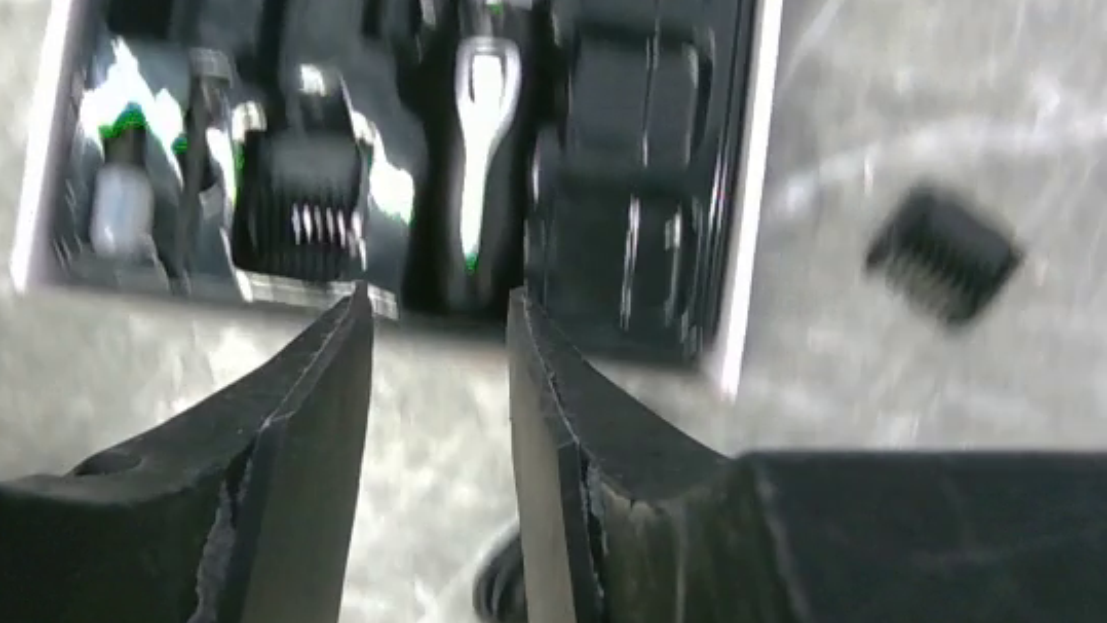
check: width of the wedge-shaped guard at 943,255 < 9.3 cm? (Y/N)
Y
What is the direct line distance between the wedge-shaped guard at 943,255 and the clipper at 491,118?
around 19.1 cm
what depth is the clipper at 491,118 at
around 30.5 cm
